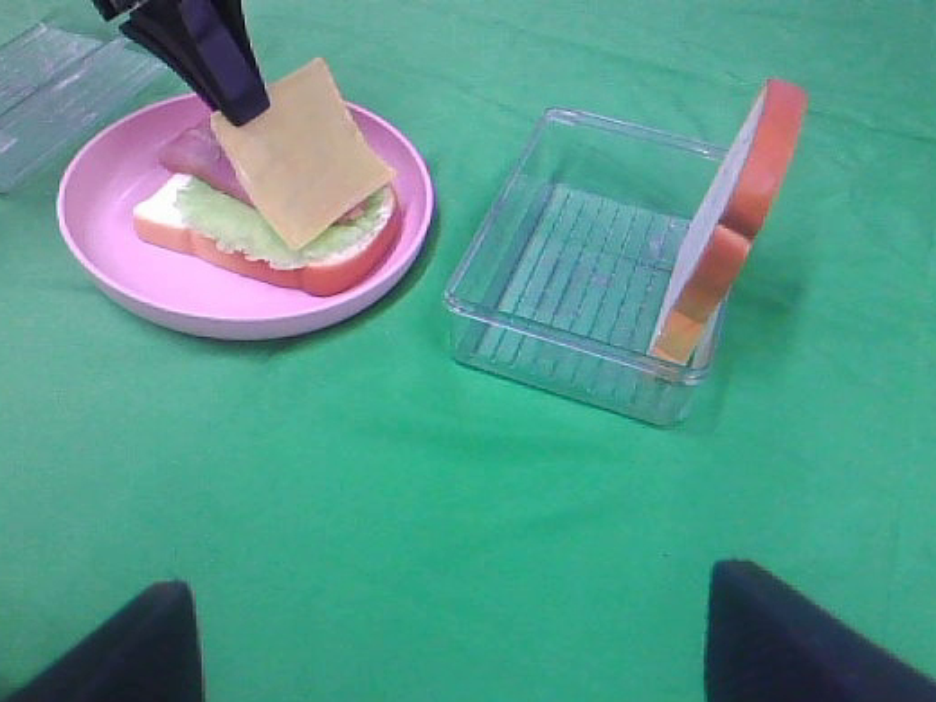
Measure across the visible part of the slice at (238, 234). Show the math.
True span ≈ 14.3 cm
Edge pixels: (136, 229), (391, 243)
Apparent span = √((391 − 136)² + (243 − 229)²) = 255 px
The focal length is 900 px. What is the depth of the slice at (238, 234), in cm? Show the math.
Distance from the camera = focal length × true span / apparent span = 900 × 14.3 / 255 = 50.5 cm
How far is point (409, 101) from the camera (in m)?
0.630
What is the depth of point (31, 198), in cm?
53.5
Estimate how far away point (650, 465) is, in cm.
43.5
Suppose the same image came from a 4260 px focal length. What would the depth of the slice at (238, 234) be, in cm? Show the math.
Distance from the camera = focal length × true span / apparent span = 4260 × 14.3 / 255 = 238.9 cm
